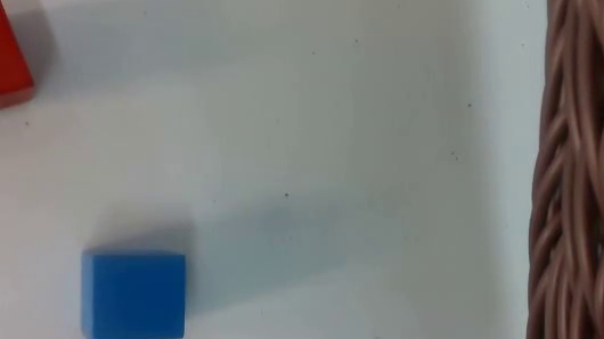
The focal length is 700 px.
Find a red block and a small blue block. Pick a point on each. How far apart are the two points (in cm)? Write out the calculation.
Red block: pixel (16, 80), depth ≈ 20.9 cm
Small blue block: pixel (132, 290), depth ≈ 22.5 cm
Gap across the image ≈ 7.0 cm
Depth gap = 22.5 - 20.9 = 1.6 cm
Distance = √(gap across the image² + depth gap²) = √(7.0² + 1.6²) = 7.2 cm
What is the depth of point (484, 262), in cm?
32.5
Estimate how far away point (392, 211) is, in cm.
30.1
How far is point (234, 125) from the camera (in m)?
0.268
